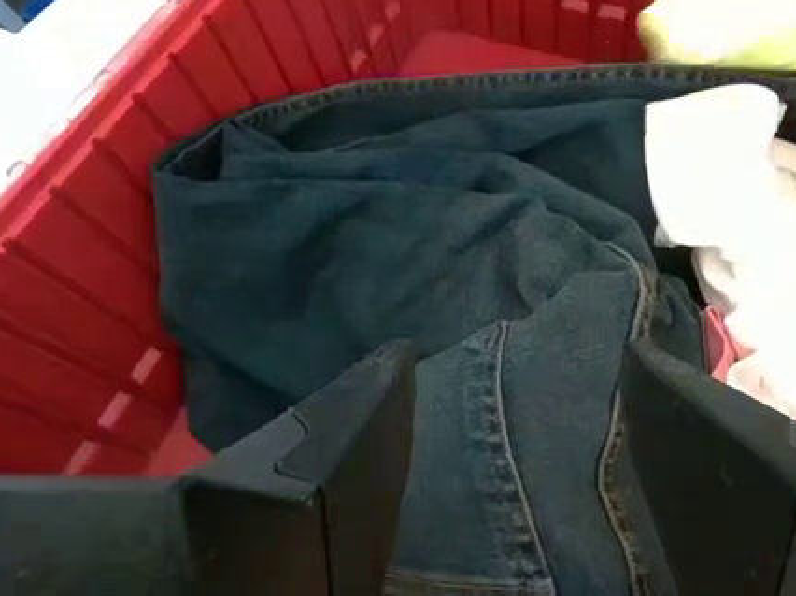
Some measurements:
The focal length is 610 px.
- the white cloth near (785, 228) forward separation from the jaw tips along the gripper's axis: 9 in.
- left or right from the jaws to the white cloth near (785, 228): Right.
